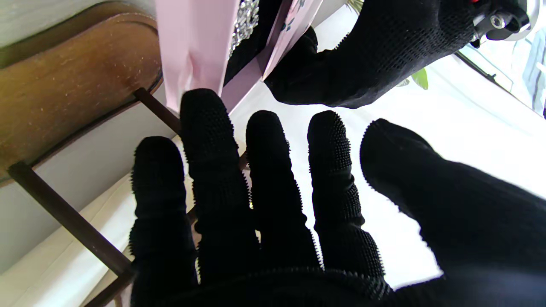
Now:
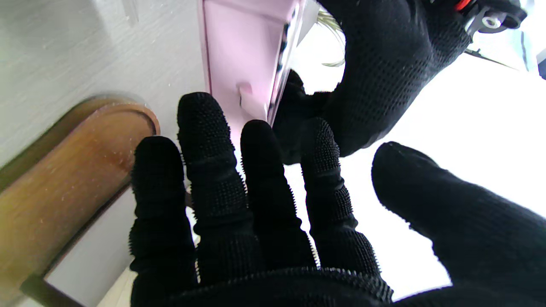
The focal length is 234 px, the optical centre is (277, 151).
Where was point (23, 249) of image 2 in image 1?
[20, 131]
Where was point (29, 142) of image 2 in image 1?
[48, 24]
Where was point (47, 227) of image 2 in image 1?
[46, 117]
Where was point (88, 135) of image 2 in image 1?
[105, 37]
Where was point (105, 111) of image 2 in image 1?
[127, 18]
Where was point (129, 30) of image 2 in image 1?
out of view
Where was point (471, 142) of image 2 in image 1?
[457, 158]
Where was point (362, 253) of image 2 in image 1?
on the gripper
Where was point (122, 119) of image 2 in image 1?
[139, 33]
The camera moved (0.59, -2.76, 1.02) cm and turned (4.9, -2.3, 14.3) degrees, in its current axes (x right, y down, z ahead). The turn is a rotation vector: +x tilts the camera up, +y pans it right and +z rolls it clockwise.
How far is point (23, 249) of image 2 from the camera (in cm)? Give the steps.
Same point in image 1: (20, 131)
Lens distortion: too large to triangulate
Depth ≈ 18.5 cm
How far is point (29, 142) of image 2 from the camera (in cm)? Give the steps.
Same point in image 1: (48, 24)
Lens distortion: too large to triangulate
Depth ≈ 16.7 cm
